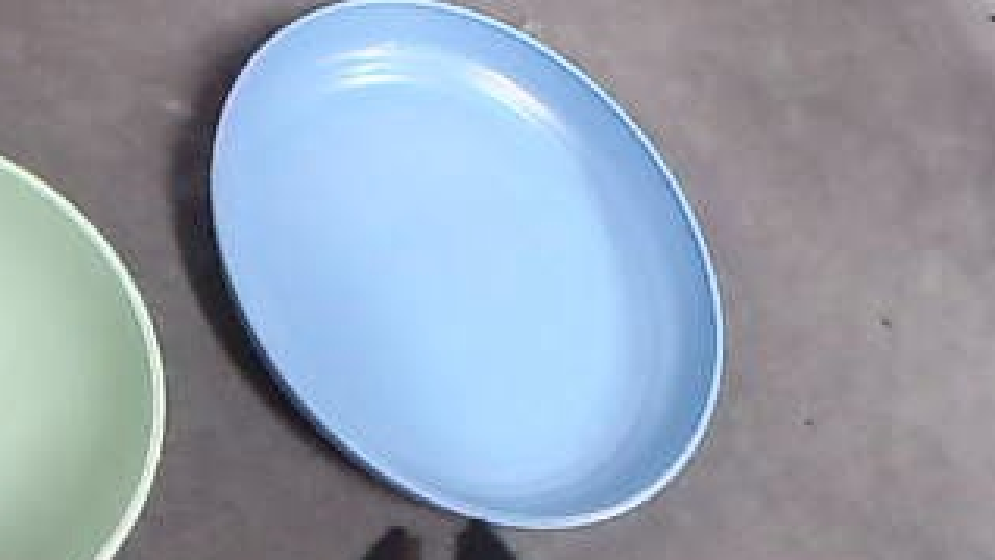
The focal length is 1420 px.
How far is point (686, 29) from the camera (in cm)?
64.2
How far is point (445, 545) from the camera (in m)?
0.446
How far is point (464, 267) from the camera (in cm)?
49.6
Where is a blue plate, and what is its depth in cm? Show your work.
Position in the image: (467, 258)
Edges: (255, 53), (673, 472)
Size in pixels = √((673 - 255)² + (472 - 53)²) = 592 px
Physical size ≈ 19.9 cm
Depth = focal length · physical size / size in pixels = 1420 · 19.9 / 592 = 47.7 cm
